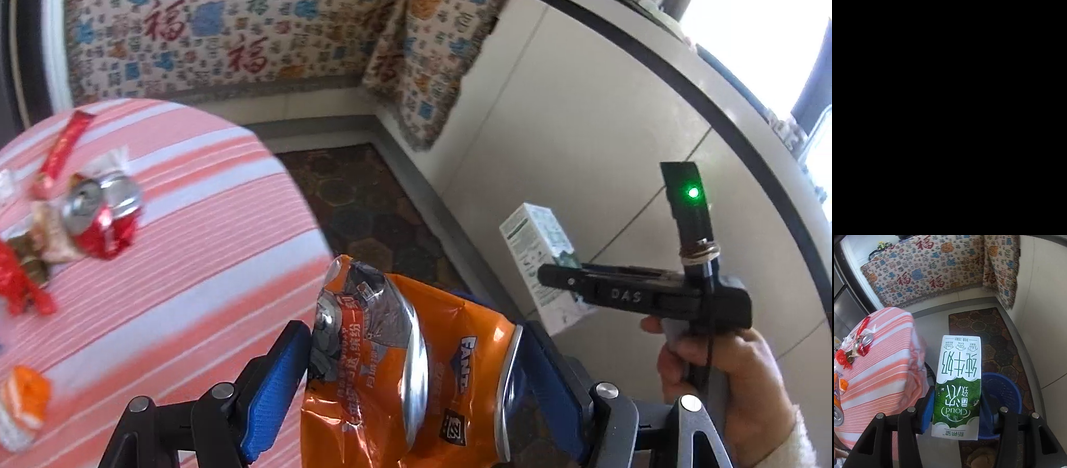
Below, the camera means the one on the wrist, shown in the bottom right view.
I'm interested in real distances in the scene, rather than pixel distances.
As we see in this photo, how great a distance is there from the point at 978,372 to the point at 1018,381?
0.615 metres

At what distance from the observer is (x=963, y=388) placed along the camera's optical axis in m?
0.101

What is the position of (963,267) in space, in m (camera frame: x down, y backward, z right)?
(-0.632, -0.640, 0.085)

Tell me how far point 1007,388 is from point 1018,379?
26.6 cm

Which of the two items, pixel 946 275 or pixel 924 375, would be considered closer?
pixel 924 375

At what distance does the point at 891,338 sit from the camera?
0.983 ft

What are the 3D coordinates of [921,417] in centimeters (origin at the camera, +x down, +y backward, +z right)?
(4.7, -6.7, -2.2)

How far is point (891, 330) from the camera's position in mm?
322

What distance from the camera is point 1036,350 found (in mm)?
440

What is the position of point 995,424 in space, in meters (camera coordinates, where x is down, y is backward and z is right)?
(0.049, -0.058, 0.030)

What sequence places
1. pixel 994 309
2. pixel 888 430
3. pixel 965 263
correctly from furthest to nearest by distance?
pixel 994 309 > pixel 965 263 > pixel 888 430

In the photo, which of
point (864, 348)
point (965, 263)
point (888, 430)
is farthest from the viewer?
point (965, 263)

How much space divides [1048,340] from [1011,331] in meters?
0.440

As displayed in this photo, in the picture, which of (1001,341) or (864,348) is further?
(1001,341)

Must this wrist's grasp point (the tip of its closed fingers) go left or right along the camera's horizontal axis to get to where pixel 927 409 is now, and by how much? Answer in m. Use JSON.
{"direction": "left", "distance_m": 0.028}

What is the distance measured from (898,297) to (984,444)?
4.056 feet

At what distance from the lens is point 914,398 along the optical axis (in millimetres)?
308

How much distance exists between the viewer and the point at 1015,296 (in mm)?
533

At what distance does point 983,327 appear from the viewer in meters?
0.831

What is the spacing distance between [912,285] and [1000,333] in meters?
0.795

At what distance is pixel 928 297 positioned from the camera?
86.2 centimetres

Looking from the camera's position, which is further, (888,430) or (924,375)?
(924,375)

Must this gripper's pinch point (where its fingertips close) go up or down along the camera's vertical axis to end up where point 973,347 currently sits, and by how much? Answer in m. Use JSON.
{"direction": "up", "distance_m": 0.048}

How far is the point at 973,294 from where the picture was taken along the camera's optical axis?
2.834 feet

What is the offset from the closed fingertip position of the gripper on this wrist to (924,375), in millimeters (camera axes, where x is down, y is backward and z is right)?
(59, -334, -122)

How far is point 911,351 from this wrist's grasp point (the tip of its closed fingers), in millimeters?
204

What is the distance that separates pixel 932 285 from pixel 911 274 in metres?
0.206
